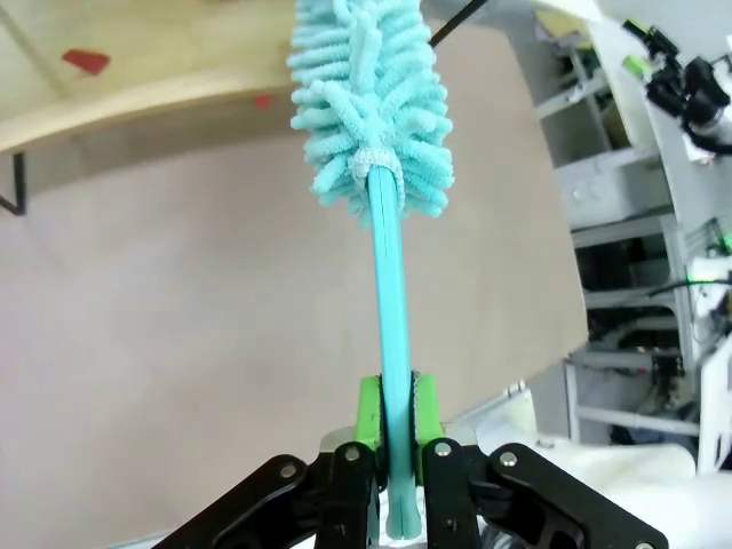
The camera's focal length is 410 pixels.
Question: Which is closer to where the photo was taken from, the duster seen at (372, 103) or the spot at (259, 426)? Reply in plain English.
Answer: Between the duster seen at (372, 103) and the spot at (259, 426), the one that comes first in depth is the duster seen at (372, 103).

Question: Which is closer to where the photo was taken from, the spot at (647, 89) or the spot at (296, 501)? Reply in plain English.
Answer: Between the spot at (647, 89) and the spot at (296, 501), the one that comes first in depth is the spot at (296, 501).

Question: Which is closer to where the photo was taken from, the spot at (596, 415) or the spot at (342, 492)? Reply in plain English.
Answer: Between the spot at (596, 415) and the spot at (342, 492), the one that comes first in depth is the spot at (342, 492).

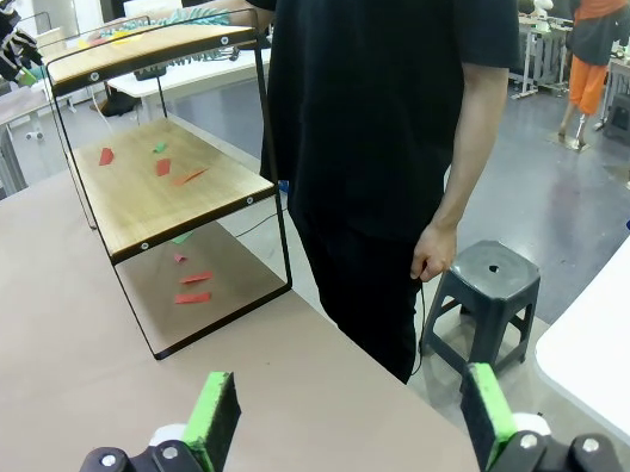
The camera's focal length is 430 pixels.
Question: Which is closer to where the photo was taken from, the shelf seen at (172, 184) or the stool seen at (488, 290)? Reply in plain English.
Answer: Between the shelf seen at (172, 184) and the stool seen at (488, 290), the one that comes first in depth is the shelf.

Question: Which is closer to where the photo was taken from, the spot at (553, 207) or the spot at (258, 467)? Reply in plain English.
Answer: Between the spot at (553, 207) and the spot at (258, 467), the one that comes first in depth is the spot at (258, 467).

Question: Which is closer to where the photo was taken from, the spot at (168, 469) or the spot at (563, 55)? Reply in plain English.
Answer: Between the spot at (168, 469) and the spot at (563, 55), the one that comes first in depth is the spot at (168, 469).

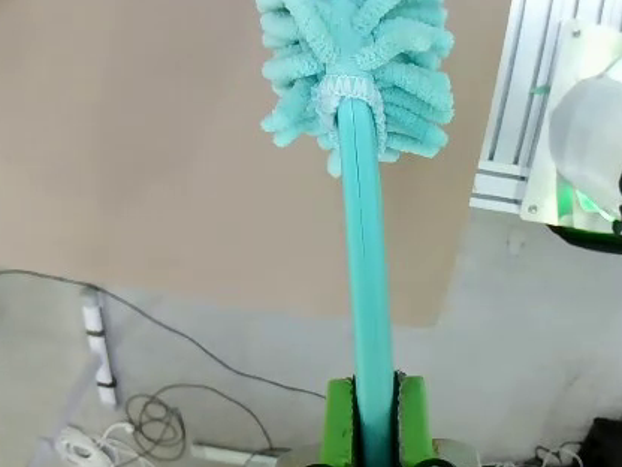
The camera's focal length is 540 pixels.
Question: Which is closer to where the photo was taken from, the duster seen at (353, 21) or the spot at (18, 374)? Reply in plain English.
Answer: Between the duster seen at (353, 21) and the spot at (18, 374), the one that comes first in depth is the duster seen at (353, 21).

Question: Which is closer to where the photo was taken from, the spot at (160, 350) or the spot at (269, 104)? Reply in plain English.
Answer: Between the spot at (160, 350) and the spot at (269, 104), the one that comes first in depth is the spot at (269, 104).

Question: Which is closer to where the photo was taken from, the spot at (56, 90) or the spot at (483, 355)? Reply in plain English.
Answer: Between the spot at (56, 90) and the spot at (483, 355), the one that comes first in depth is the spot at (56, 90).

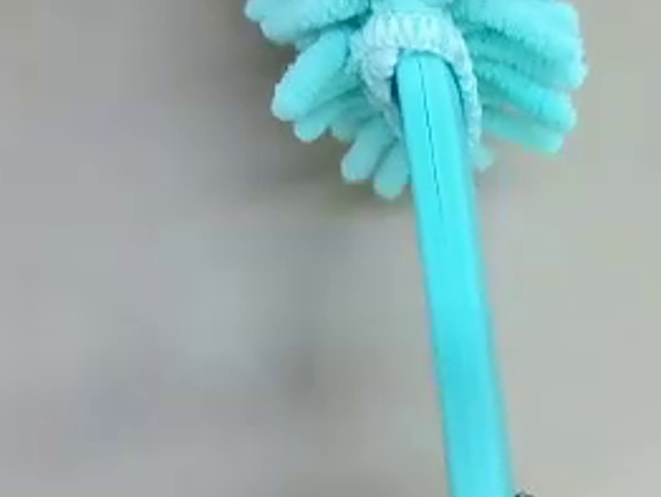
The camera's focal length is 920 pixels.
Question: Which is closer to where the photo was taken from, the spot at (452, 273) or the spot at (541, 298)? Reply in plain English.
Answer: Between the spot at (452, 273) and the spot at (541, 298), the one that comes first in depth is the spot at (452, 273).

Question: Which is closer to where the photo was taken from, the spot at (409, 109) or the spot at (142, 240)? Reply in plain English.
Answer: Between the spot at (409, 109) and the spot at (142, 240), the one that comes first in depth is the spot at (409, 109).

